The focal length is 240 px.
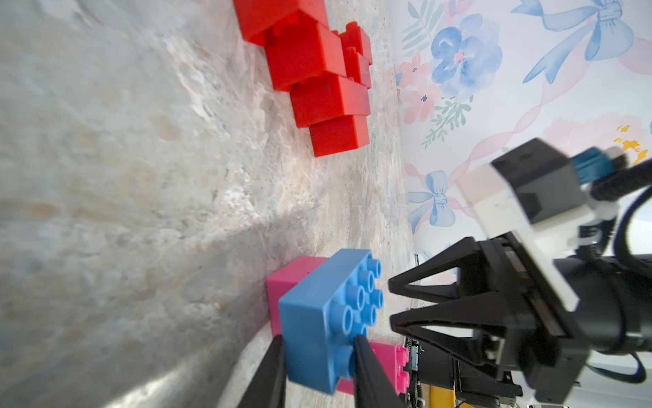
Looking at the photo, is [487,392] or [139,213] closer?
[139,213]

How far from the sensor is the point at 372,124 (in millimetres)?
313

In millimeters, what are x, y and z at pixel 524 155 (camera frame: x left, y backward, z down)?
(-105, -128, -24)

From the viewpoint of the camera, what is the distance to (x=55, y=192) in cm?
5.1

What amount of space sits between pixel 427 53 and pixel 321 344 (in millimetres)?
644

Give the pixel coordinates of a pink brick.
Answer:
[292, 282]

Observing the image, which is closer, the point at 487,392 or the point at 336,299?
the point at 336,299

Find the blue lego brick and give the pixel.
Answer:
(316,320)

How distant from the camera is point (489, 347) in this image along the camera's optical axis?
0.533 ft

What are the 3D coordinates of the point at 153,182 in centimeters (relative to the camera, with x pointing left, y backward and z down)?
(5.1, -7.0, -0.6)

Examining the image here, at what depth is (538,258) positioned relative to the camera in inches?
5.30

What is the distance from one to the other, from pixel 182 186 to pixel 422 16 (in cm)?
66.0

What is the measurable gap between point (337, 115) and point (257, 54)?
4.9 cm

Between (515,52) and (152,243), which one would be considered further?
(515,52)

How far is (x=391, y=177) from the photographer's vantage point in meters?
0.404

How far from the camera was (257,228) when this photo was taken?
0.107 meters

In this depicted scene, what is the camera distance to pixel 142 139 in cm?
6.8

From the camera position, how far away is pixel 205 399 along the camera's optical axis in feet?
0.254

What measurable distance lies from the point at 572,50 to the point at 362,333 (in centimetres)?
67.5
